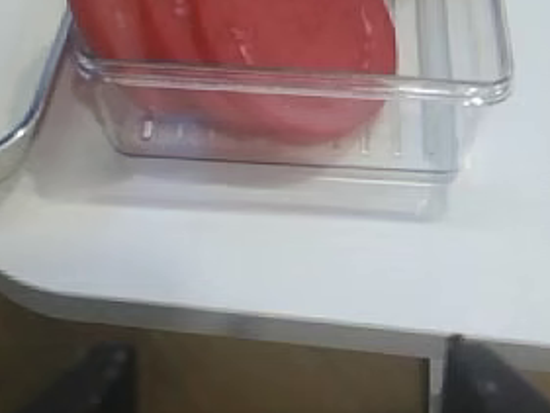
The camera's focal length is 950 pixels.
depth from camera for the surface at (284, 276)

about 30.2 cm

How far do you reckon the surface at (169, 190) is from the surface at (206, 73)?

about 4.9 cm

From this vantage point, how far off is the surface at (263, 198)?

about 31.8 cm

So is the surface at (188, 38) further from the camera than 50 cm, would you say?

no

